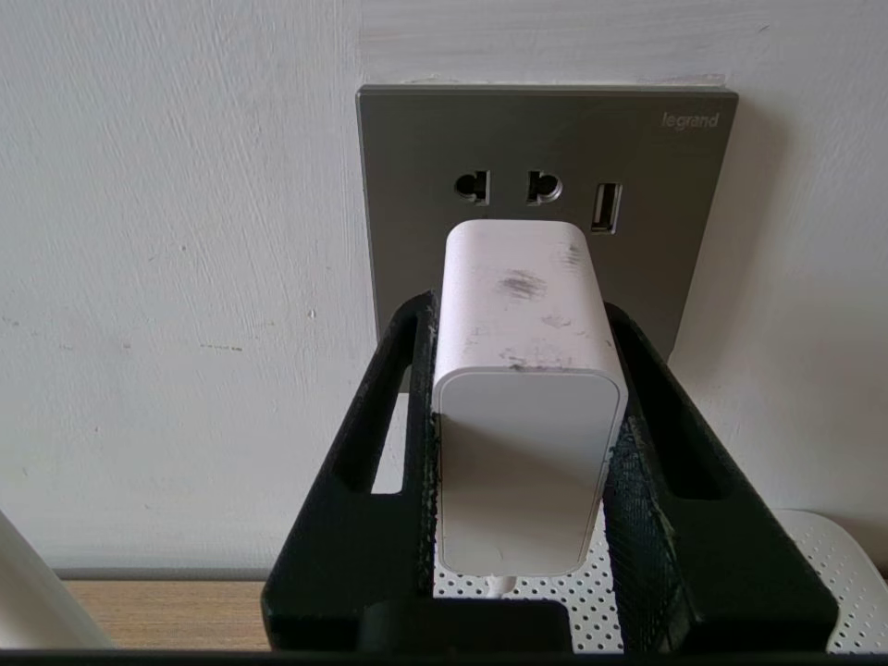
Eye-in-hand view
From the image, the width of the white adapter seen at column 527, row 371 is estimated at 0.03 m.
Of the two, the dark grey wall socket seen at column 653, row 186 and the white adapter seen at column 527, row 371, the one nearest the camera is the white adapter.
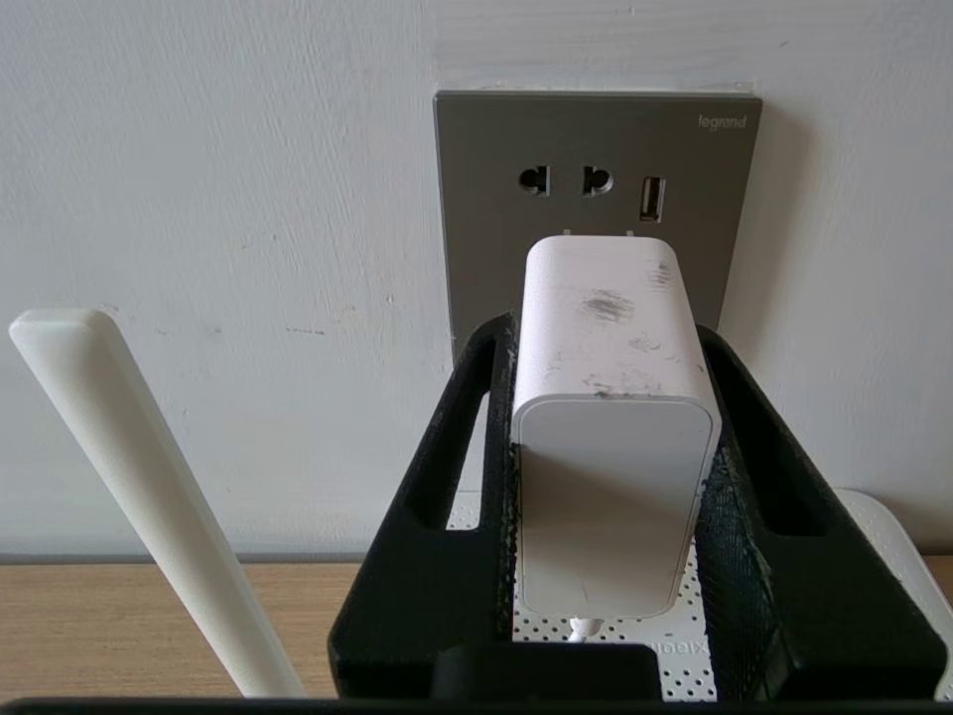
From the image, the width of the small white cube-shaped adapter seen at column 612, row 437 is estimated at 0.03 m.
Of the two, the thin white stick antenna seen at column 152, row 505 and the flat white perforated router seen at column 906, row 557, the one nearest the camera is the thin white stick antenna.
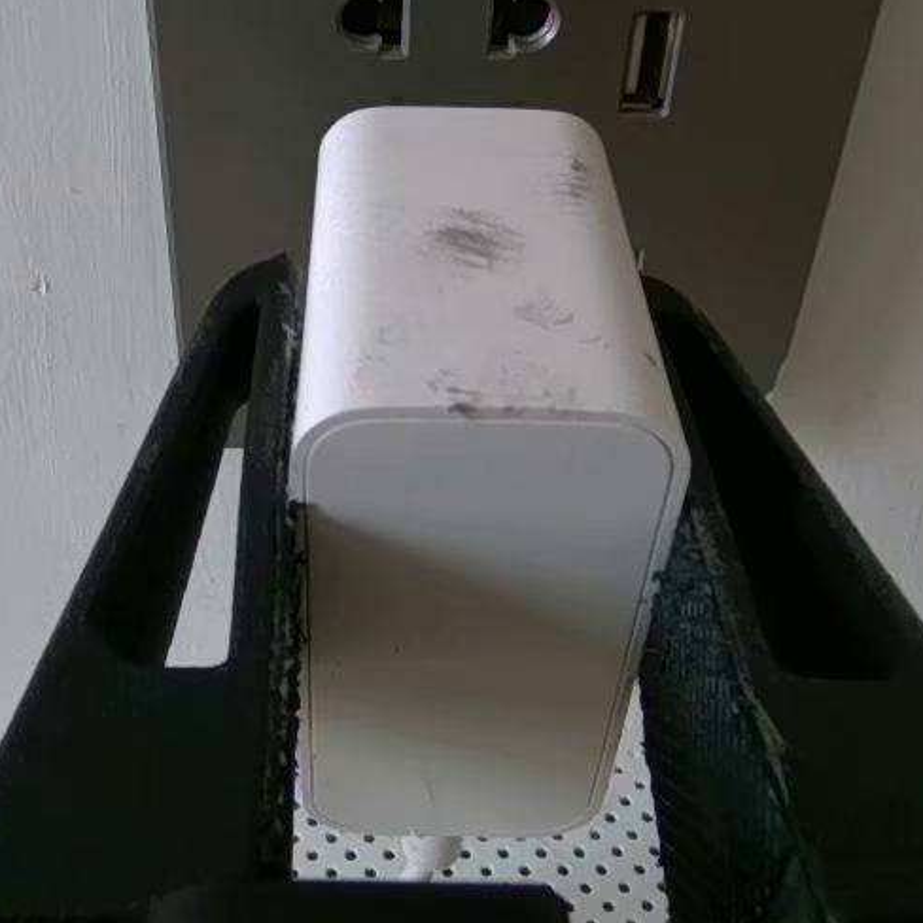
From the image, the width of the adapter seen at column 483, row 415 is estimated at 0.03 m.
